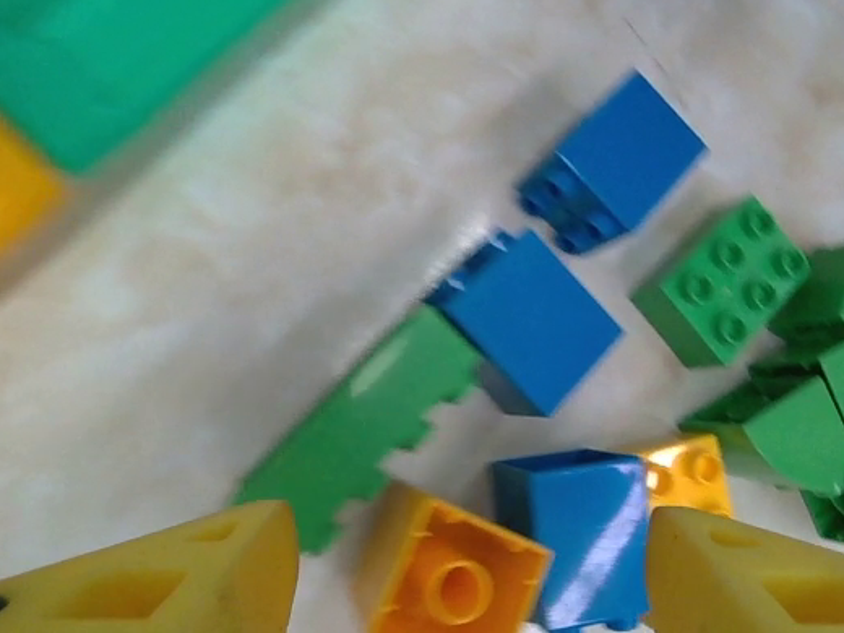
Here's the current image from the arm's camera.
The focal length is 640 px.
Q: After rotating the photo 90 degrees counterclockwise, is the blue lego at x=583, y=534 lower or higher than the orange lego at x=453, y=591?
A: higher
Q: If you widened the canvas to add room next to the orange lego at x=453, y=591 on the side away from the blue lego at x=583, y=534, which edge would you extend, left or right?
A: left
